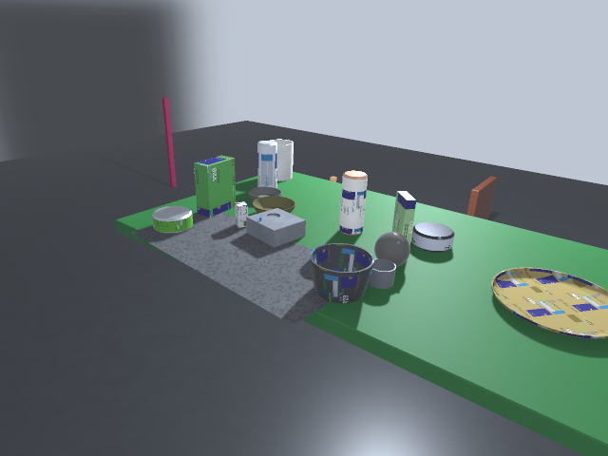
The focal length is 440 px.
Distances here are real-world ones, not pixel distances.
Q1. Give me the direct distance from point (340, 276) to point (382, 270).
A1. 14.2cm

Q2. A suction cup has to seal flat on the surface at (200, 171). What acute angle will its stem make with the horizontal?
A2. 0°

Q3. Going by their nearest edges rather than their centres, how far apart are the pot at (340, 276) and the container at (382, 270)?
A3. 0.7cm

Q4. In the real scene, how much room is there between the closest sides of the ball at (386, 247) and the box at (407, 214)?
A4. 3.7cm

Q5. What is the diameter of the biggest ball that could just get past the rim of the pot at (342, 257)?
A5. 10.0cm

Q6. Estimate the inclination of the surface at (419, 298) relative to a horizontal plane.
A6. 0°

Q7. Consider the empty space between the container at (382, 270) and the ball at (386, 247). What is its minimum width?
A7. 1.5cm

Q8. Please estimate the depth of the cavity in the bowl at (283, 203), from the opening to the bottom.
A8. 2.3cm

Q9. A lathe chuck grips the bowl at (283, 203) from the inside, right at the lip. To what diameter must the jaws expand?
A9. 9.9cm

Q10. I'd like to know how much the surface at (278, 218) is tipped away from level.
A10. 5°

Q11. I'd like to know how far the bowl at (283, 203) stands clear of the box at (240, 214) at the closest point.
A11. 3.2cm

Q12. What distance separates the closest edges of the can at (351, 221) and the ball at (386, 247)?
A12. 10.7cm

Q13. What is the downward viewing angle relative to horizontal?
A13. 23°

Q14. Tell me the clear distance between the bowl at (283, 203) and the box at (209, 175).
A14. 6.0cm

